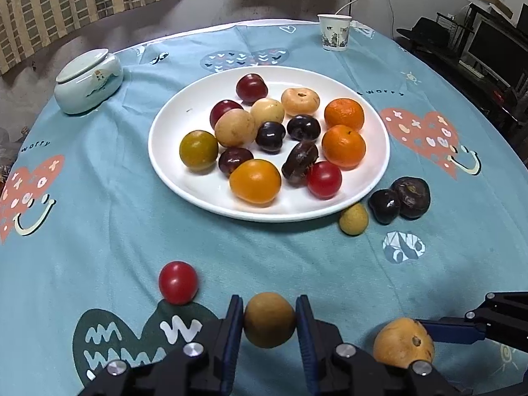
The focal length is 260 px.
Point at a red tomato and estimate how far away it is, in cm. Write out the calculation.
Position in the image: (178, 283)
Edge pixels: (178, 260), (178, 305)
Size in the image = 305 - 260 = 45 px
Real size: about 3.2 cm
Distance = focal length * real size / size in the image = 260 * 3.2 / 45 = 18.5 cm
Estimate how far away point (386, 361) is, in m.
0.13
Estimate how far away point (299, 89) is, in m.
0.27
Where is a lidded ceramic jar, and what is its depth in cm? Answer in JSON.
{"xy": [88, 81], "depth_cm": 27.4}
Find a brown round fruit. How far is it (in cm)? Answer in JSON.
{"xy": [269, 320], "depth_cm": 11.2}
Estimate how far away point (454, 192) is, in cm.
25.0
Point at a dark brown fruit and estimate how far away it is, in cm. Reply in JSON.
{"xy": [411, 198], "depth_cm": 21.7}
